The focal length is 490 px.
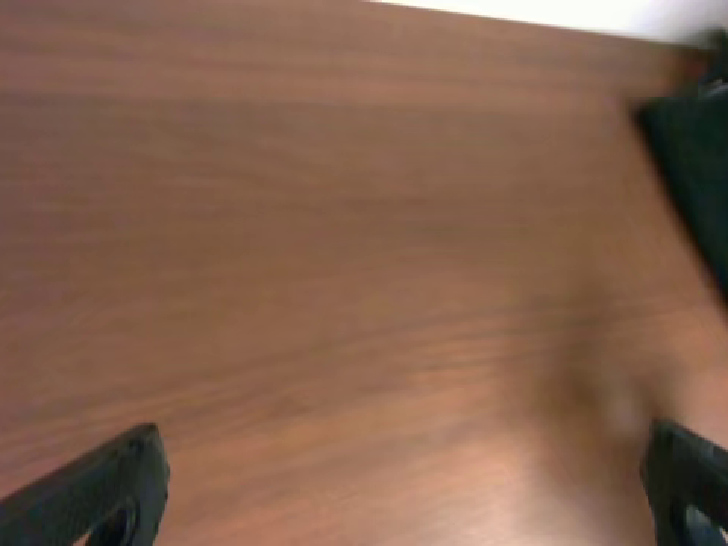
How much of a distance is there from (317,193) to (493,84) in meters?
0.283

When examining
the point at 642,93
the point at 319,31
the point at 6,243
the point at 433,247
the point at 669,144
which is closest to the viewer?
the point at 6,243

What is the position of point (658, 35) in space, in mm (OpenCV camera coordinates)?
(464, -374, 730)

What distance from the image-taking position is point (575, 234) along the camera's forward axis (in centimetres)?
51.4

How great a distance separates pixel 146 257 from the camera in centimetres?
36.3

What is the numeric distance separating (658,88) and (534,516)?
2.123ft

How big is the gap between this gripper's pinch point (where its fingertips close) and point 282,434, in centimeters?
26.8

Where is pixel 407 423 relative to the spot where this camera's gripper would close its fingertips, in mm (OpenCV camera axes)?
(26, 81, 279)

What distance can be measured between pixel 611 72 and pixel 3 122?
70.2 centimetres

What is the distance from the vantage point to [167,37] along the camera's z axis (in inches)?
17.47

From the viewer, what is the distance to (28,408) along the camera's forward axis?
1.004 ft

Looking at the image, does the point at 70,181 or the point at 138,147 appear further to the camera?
the point at 138,147

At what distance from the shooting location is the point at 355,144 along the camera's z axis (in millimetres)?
464

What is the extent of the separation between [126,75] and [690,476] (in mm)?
462

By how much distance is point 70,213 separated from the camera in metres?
0.359

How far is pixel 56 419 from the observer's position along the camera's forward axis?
30.8 centimetres

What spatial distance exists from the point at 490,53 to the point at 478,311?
34.5 cm

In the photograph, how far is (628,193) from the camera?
57.4cm

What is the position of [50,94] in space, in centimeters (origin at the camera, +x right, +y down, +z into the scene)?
(-23.3, -13.4, 38.8)

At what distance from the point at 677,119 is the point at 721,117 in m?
0.091

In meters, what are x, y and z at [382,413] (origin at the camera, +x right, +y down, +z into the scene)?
(0.015, 0.106, 0.372)

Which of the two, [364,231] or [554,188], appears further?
[554,188]

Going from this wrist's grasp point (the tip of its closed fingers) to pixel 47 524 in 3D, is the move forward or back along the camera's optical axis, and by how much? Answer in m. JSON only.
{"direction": "back", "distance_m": 0.026}

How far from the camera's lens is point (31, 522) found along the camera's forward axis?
67 millimetres

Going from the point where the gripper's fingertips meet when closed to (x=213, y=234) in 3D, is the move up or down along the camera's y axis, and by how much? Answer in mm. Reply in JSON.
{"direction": "up", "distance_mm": 63}

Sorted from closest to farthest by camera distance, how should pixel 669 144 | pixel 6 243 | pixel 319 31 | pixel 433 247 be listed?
pixel 6 243
pixel 433 247
pixel 319 31
pixel 669 144

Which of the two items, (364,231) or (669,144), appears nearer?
(364,231)
